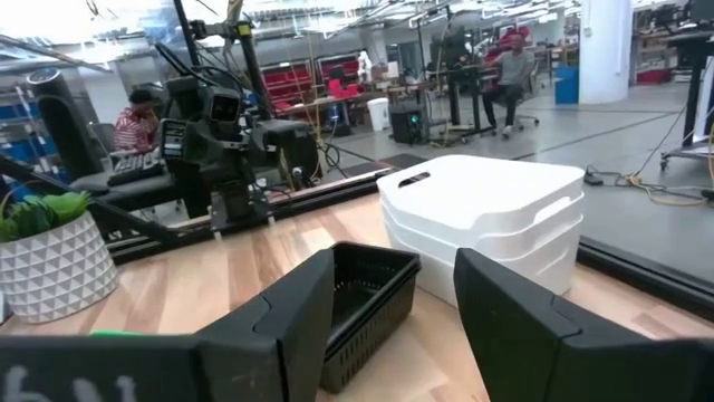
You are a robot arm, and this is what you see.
how far ahead of the gripper tips is the black basket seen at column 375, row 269 along its axis
Give it in centimeters. Answer in a sentence.

The forward offset of the black basket from the gripper's fingertips along the tool axis is 27 cm.

Up or down, in the image from the gripper's camera, to point the fingers at the black basket? Answer in a sentence.

Judging by the wrist camera, the tool tip reaches alignment with the black basket by moving down.

